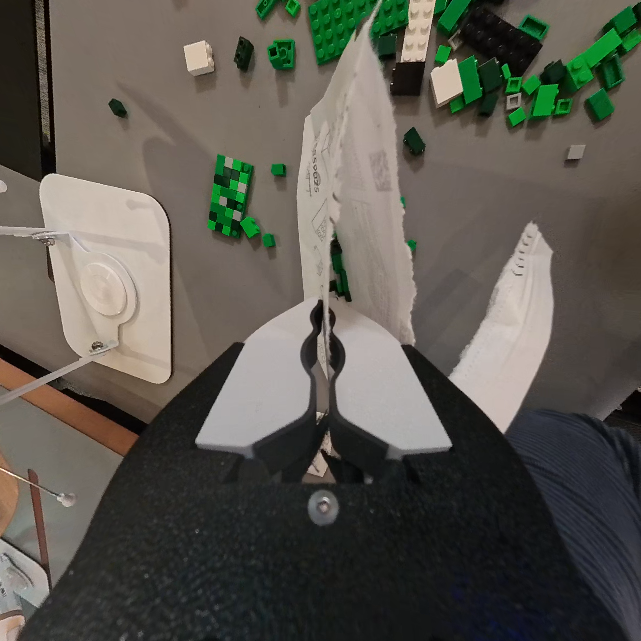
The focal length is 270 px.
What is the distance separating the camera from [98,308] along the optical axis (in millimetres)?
320

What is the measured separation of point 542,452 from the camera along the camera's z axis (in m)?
0.191

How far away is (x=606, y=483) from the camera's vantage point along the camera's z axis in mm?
174

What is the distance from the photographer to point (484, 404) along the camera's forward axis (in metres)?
0.119

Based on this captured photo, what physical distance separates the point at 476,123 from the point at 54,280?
481 mm

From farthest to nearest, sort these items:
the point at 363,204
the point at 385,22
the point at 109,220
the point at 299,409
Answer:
1. the point at 109,220
2. the point at 385,22
3. the point at 363,204
4. the point at 299,409

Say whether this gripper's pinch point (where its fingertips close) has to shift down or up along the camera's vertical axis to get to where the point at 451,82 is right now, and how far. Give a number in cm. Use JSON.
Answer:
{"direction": "up", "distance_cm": 14.8}

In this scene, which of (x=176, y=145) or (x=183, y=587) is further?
(x=176, y=145)

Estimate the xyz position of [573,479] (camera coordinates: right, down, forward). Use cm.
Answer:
(16.4, 10.3, 17.4)

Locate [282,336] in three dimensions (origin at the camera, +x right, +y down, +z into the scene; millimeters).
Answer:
(-14, 6, 99)

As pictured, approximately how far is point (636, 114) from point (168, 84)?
34.1cm

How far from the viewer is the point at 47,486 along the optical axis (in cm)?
42.5

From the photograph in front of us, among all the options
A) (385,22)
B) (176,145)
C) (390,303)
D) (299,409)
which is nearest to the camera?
(299,409)

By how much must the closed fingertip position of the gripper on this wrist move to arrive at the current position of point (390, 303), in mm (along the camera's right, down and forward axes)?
(30, 2, -24)

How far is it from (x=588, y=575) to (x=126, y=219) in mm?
445

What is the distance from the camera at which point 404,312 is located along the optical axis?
120 millimetres

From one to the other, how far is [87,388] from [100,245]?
0.227 m

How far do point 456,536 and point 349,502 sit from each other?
19 mm

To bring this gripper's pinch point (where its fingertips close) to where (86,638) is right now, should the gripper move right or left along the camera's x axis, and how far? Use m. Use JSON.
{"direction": "left", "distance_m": 0.032}

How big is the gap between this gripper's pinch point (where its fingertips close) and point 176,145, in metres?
0.227

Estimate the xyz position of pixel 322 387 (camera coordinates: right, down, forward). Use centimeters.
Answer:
(0.2, 7.1, 28.9)

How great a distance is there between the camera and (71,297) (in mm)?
338

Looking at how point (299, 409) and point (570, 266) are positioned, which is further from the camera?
point (570, 266)

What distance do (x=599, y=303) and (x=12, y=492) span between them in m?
0.476

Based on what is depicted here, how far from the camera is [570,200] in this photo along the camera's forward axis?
0.187 metres

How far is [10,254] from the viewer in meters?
0.347
